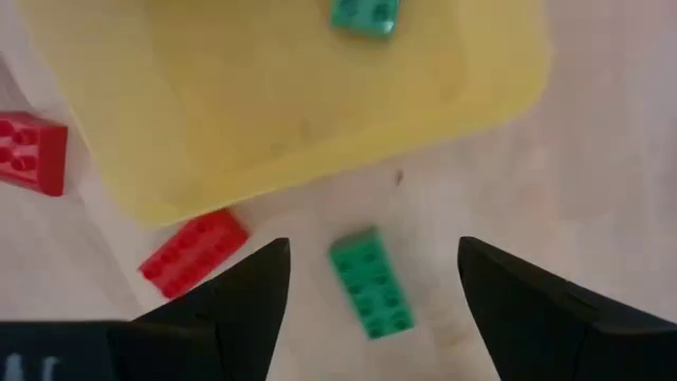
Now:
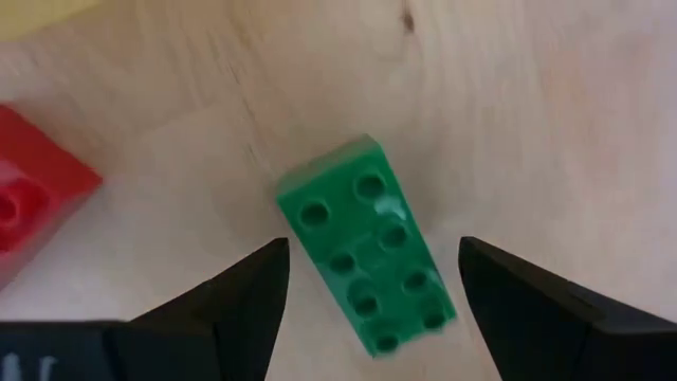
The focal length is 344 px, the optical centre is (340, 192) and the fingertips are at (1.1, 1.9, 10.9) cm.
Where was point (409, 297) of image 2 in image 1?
[388, 311]
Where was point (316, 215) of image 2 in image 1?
[346, 266]
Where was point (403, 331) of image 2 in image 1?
[384, 329]
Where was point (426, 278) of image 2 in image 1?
[398, 302]
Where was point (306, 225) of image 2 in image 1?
[340, 267]
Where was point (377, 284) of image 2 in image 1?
[371, 302]
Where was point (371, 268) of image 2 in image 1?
[368, 294]
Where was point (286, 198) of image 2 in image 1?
[333, 255]
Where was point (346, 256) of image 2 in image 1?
[356, 287]
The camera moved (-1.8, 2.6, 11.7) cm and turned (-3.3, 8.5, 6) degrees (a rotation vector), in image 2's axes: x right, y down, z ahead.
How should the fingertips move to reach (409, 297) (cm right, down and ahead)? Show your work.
In image 1: (388, 311)
Lens distortion: small
With the camera's turn undone = (388, 311) rotated by (3.3, -8.5, -6) degrees = (347, 285)
Parallax in x = 347 - 409 = -62 px
Pixels from centre = 347 - 340 = 7 px
Depth = (focal length * move right - pixels from centre * move ahead) / parallax = (344 * (-1.8) - 7 * 11.7) / (-62) = (-619.2 - 81.9) / (-62) = -701.1 / (-62) = 11.3 cm
Right of the camera = (x - centre x) * depth / focal length = (409 - 340) * 11.3 / 344 = 2.3 cm
Down from the camera = (y - centre y) * depth / focal length = (297 - 192) * 11.3 / 344 = 3.4 cm
Offset = (right, down, depth) - fingertips = (2.3, 3.4, 11.3) - (1.1, 1.9, 10.9) = (1.2, 1.5, 0.4) cm
Between the fingers? maybe
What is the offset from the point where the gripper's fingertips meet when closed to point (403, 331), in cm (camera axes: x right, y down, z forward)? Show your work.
In image 1: (384, 329)
Lens distortion: small
With the camera's turn undone = (384, 329) rotated by (3.3, -8.5, -6) degrees = (345, 303)
Parallax in x = 345 - 403 = -58 px
Pixels from centre = 345 - 340 = 5 px
Depth = (focal length * move right - pixels from centre * move ahead) / parallax = (344 * (-1.8) - 5 * 11.7) / (-58) = (-619.2 - 58.5) / (-58) = -677.7 / (-58) = 11.7 cm
Right of the camera = (x - centre x) * depth / focal length = (403 - 340) * 11.7 / 344 = 2.1 cm
Down from the camera = (y - centre y) * depth / focal length = (331 - 192) * 11.7 / 344 = 4.7 cm
Offset = (right, down, depth) - fingertips = (2.1, 4.7, 11.7) - (1.1, 1.9, 10.9) = (1.0, 2.8, 0.8) cm
Between the fingers? no
